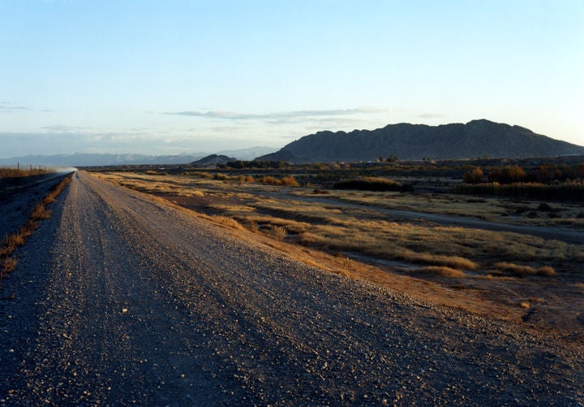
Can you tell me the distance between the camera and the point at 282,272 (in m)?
12.2

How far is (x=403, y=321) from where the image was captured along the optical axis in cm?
844

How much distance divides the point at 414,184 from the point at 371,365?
7027cm

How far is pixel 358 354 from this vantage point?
6672 millimetres

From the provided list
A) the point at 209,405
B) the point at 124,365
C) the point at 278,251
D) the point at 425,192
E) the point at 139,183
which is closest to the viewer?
the point at 209,405

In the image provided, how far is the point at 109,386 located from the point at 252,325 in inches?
104

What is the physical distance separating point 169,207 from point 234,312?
23484 mm

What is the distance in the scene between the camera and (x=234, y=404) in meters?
5.17

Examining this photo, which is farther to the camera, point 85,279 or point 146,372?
point 85,279

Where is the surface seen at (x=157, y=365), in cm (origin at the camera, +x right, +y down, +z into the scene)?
(-176, 212, 608)

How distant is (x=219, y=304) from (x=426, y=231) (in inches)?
809

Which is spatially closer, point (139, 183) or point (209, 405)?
point (209, 405)

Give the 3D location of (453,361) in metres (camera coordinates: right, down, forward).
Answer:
(2.32, 2.25, 6.65)

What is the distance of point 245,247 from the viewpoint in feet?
52.9

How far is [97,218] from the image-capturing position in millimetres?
20859

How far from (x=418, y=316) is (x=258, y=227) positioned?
19.5 metres

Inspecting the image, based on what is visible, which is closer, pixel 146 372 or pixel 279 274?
pixel 146 372

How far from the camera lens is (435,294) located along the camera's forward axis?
13.2 m

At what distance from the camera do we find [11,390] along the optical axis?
539 centimetres

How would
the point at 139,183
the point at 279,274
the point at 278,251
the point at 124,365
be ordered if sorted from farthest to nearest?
1. the point at 139,183
2. the point at 278,251
3. the point at 279,274
4. the point at 124,365

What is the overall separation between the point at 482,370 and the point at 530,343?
205cm

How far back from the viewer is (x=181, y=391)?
5434 millimetres

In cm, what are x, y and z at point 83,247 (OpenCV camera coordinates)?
(-631, 132, 1405)
